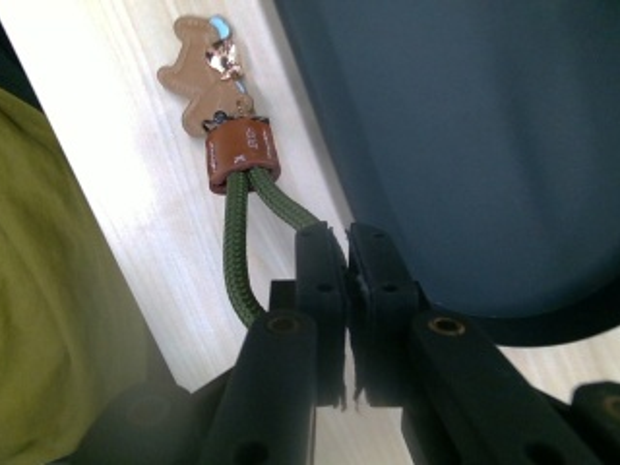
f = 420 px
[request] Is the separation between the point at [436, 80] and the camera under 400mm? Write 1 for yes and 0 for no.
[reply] 1
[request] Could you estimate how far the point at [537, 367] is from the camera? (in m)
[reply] 0.230m
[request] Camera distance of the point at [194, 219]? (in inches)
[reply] 8.6in
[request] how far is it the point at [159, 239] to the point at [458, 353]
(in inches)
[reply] 7.4in
